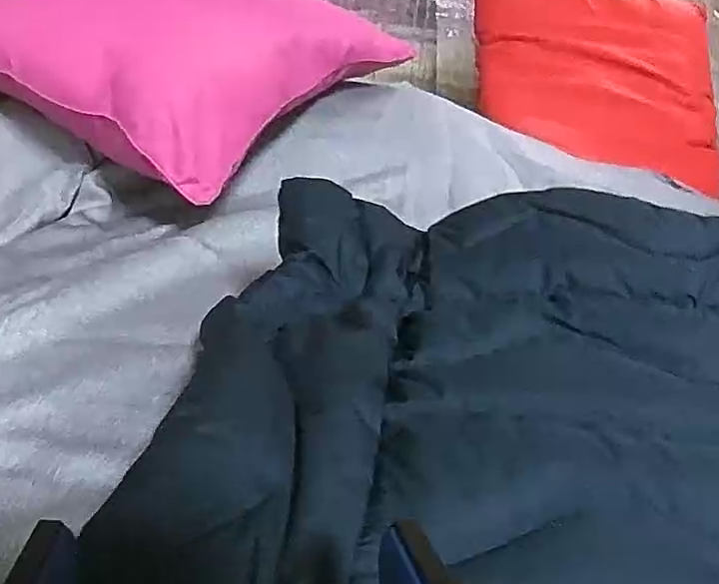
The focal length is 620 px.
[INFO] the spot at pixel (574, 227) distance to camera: 0.298 m
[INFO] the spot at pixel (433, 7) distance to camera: 0.963 m
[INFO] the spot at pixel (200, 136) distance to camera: 0.439 m
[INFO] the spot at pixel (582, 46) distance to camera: 0.838 m
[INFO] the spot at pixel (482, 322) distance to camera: 0.255 m
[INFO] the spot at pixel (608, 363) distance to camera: 0.228 m
